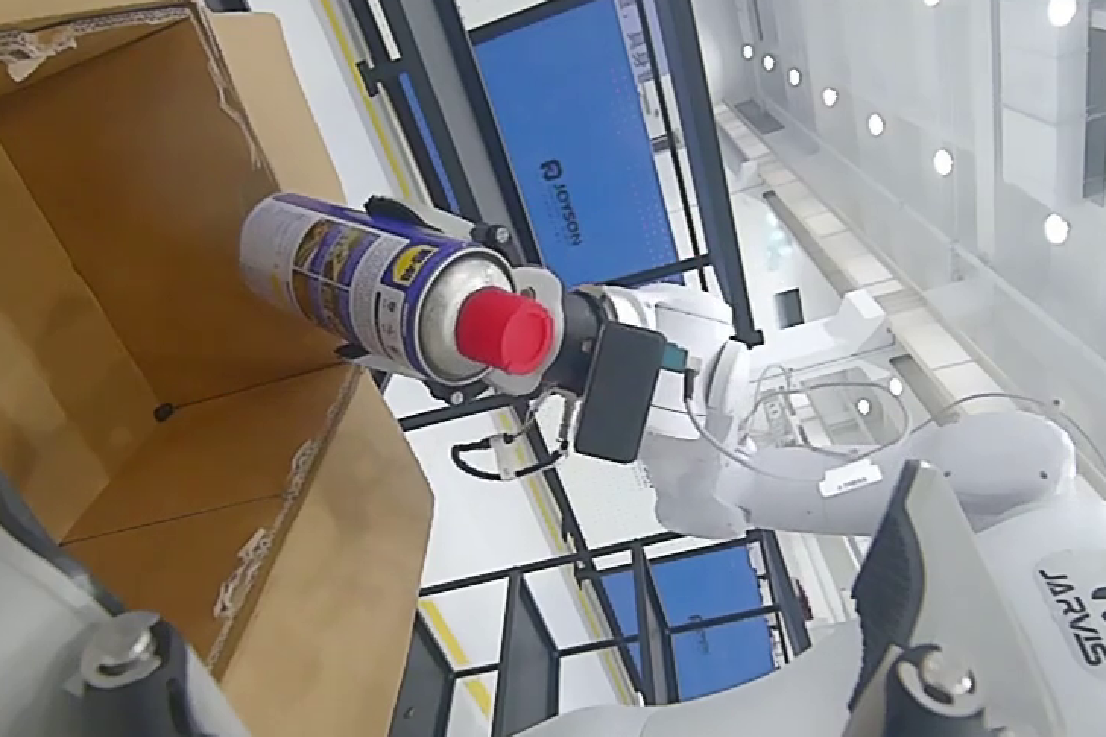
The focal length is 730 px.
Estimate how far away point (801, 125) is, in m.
6.638
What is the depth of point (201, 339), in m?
0.489
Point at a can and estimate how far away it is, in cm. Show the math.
Location: (385, 284)
Opposite edges: (349, 342), (390, 219)
Size in pixels = sqrt((390 - 349)^2 + (342 - 219)^2) = 130 px
Real size: about 6.2 cm
Depth = focal length * real size / size in pixels = 730 * 6.2 / 130 = 34.8 cm
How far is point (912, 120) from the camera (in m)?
5.637
